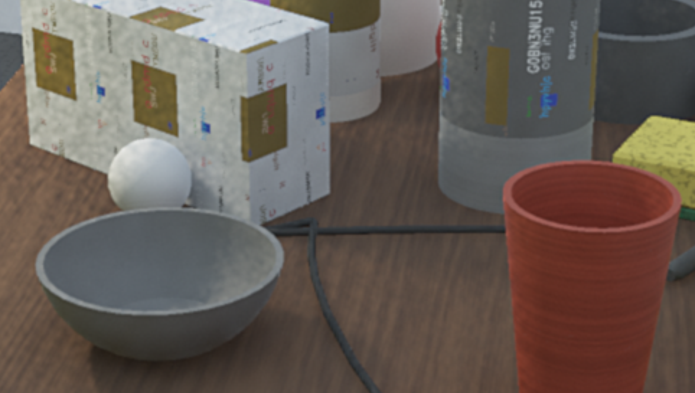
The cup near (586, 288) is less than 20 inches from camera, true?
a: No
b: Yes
a

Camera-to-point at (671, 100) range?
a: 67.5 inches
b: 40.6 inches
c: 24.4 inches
b

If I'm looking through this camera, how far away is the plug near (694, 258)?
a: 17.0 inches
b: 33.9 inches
b

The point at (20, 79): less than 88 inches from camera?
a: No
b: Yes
b

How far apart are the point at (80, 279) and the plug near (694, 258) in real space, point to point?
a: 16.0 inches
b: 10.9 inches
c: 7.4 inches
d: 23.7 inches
b

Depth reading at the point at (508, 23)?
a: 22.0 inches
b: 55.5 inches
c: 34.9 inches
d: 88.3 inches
c

